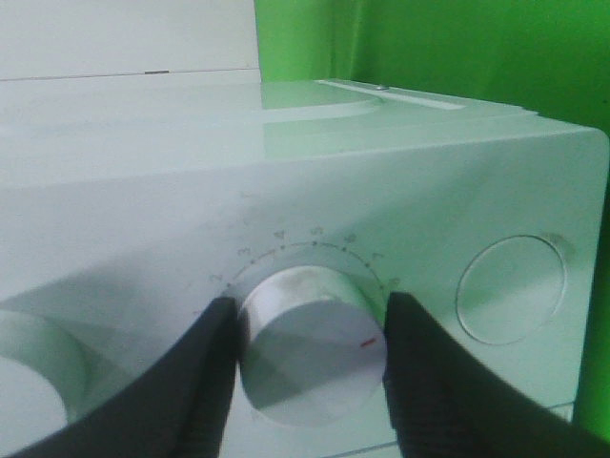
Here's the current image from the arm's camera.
**As seen from the camera, a string stretched from the round flush button near (511,290) to the gripper would run in which direction, left or right?**
Left

**Suppose the round white dial near (306,353) is moved to where the round flush button near (511,290) now sits. Which way does it go in the image, left or right?**
Right

